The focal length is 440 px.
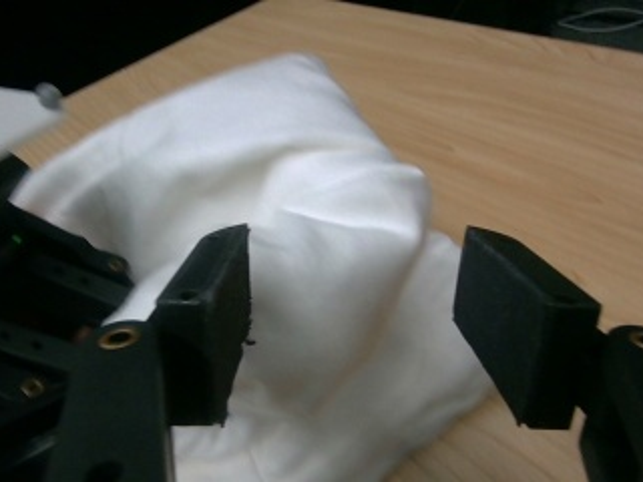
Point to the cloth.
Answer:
[328,242]

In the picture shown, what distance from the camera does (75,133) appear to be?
42.6 cm

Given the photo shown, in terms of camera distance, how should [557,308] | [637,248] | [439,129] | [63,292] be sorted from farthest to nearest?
[439,129] → [637,248] → [63,292] → [557,308]

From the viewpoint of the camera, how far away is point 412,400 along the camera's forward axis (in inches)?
6.99

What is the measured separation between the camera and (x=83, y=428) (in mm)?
52

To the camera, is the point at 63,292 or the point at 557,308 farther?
the point at 63,292

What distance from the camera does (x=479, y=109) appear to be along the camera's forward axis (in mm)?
344

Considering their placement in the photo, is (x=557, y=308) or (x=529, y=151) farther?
(x=529, y=151)

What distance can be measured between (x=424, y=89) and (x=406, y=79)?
25mm

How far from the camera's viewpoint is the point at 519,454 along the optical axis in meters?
0.17

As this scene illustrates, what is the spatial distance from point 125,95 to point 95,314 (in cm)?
37.6

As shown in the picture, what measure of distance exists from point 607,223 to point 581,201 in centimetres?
2.1

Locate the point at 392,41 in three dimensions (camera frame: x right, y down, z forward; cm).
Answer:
(7.4, -20.7, 45.3)

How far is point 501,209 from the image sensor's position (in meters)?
0.27

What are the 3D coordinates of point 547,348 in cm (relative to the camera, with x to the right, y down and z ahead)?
(3.6, 1.7, 7.1)

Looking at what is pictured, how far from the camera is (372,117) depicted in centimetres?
35.9

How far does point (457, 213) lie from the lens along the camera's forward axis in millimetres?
270

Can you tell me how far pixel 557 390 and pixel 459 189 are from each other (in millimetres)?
224
